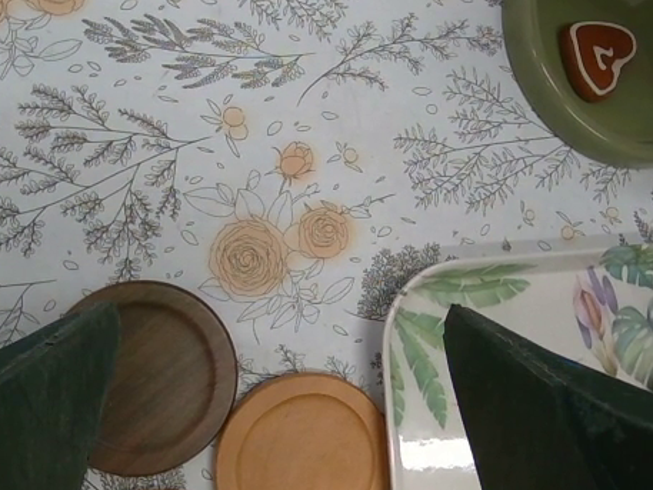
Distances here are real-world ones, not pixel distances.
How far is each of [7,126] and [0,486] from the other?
212 mm

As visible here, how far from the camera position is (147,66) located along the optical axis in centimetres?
27.1

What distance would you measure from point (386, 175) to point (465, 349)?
0.177 metres

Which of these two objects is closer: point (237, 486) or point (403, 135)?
point (237, 486)

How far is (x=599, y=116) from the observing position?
0.338m

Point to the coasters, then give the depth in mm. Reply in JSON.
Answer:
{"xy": [299, 460], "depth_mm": 271}

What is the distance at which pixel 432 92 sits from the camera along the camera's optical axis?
0.314m

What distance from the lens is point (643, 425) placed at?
2.93 inches

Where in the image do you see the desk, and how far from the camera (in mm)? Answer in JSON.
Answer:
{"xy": [199, 117], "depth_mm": 276}

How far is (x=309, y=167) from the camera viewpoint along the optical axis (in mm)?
290

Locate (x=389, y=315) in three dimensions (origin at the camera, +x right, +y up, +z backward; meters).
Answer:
(0.030, -0.034, -0.278)

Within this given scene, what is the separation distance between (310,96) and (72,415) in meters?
0.216

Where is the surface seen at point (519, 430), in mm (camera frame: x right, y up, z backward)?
(36, -35, -106)

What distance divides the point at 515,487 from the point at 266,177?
8.03 inches

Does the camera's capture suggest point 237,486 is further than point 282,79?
No

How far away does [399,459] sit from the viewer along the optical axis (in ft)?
0.935

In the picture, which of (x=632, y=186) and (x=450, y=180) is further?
(x=632, y=186)

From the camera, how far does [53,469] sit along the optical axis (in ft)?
0.347

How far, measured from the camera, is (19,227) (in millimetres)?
248
